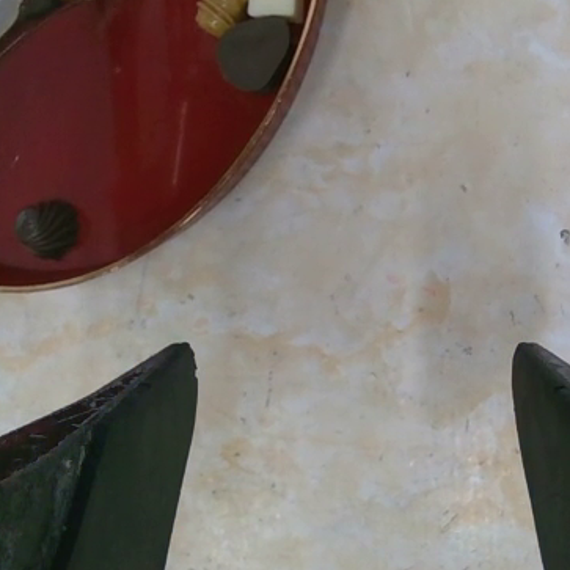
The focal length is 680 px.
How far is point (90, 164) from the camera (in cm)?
32.6
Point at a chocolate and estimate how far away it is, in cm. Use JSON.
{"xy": [253, 51], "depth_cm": 28.2}
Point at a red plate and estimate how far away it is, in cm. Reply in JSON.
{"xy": [101, 121], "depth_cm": 32.6}
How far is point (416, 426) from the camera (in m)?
0.276
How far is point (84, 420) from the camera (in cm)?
9.7
